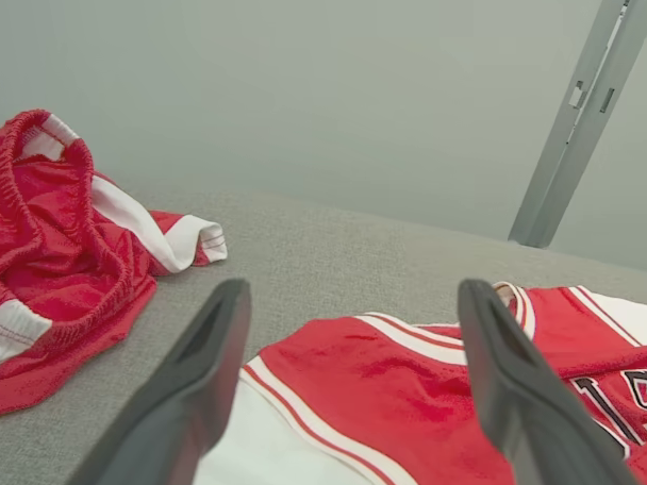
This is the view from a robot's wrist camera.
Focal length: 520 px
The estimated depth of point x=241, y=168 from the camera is 82.2 cm.
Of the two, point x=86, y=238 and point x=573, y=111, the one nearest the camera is point x=86, y=238.
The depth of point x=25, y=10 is 73.2 cm.
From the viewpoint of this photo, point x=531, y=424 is 7.2 cm away.
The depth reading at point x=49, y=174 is 35.9 cm.
